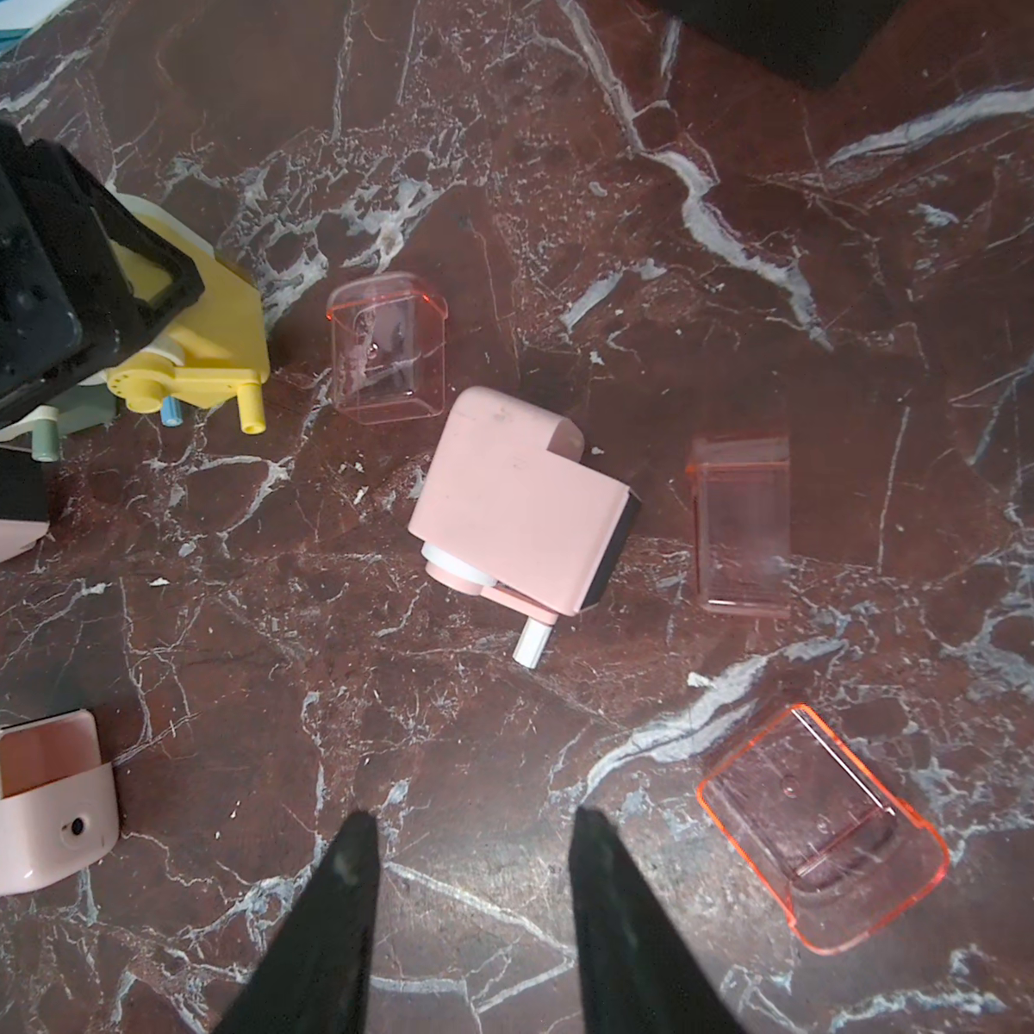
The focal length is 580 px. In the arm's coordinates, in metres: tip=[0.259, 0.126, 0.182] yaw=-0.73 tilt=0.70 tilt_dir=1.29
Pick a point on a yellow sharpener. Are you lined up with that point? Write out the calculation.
Yellow sharpener: pixel (206, 364)
Spot straight below the gripper: (610, 694)
Gap right in the image: about -0.167 m
Gap up in the image: about 0.137 m
Image right, in the arm's axes = (cos(yaw), sin(yaw)) = (cos(-0.73), sin(-0.73)) = (0.745, -0.667)
Image up, in the arm's axes = (-sin(yaw), cos(yaw)) = (0.667, 0.745)
Move = gap right * image right + gap up * image up = -0.167 * (0.745, -0.667) + 0.137 * (0.667, 0.745) = (-0.033, 0.213) m
Target = tip + move = (0.259, 0.126) + (-0.033, 0.213) = (0.226, 0.339) m
Length of the move = sqrt((-0.033)^2 + 0.213^2) = 0.216 m
Lined up (within 0.02 m)? 0.216 >= 0.02, so no
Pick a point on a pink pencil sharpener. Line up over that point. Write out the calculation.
Pink pencil sharpener: pixel (28, 791)
Spot straight below the gripper: (610, 694)
Gap right in the image: about -0.292 m
Gap up in the image: about -0.055 m
Image right, in the arm's axes = (cos(yaw), sin(yaw)) = (cos(-0.73), sin(-0.73)) = (0.745, -0.667)
Image up, in the arm's axes = (-sin(yaw), cos(yaw)) = (0.667, 0.745)
Move = gap right * image right + gap up * image up = -0.292 * (0.745, -0.667) + (-0.055) * (0.667, 0.745) = (-0.254, 0.154) m
Target = tip + move = (0.259, 0.126) + (-0.254, 0.154) = (0.005, 0.280) m
Length of the move = sqrt((-0.254)^2 + 0.154^2) = 0.297 m
Already lined up (within 0.02 m)? 0.297 >= 0.02, so no
